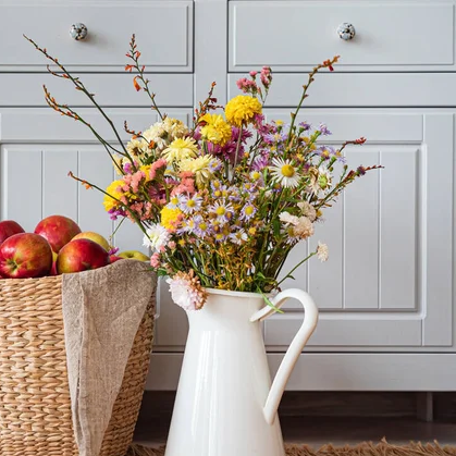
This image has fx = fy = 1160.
Q: Estimate, in the real 3D scene, the distance from the cabinet door panel at x=45, y=184 to the red apple at x=24, y=257. Measure in feet. Return JSON.
A: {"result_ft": 1}
Q: Which of the two, the cabinet door panel at x=45, y=184 or the red apple at x=24, y=257, is further from the camera? Return JSON.
A: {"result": "cabinet door panel"}
Q: Could you estimate how far the bouquet of wildflowers at x=220, y=187 is from the camera? Measure in feet. Return JSON.
A: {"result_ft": 5}
Q: closer to camera: the wicker basket at x=20, y=370 or the spot at x=282, y=47? Return JSON.
A: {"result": "wicker basket at x=20, y=370"}
Q: Is it the case that the spot at x=11, y=251 lies farther from the camera than the spot at x=120, y=231? Return JSON.
A: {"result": false}
Q: camera to the spot at x=358, y=119 distance pls
Measure in feet. Return JSON.
A: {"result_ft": 6}
Q: The wicker basket at x=20, y=370 and the spot at x=358, y=119: distance? Measure in feet. Return JSON.
A: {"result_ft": 2}
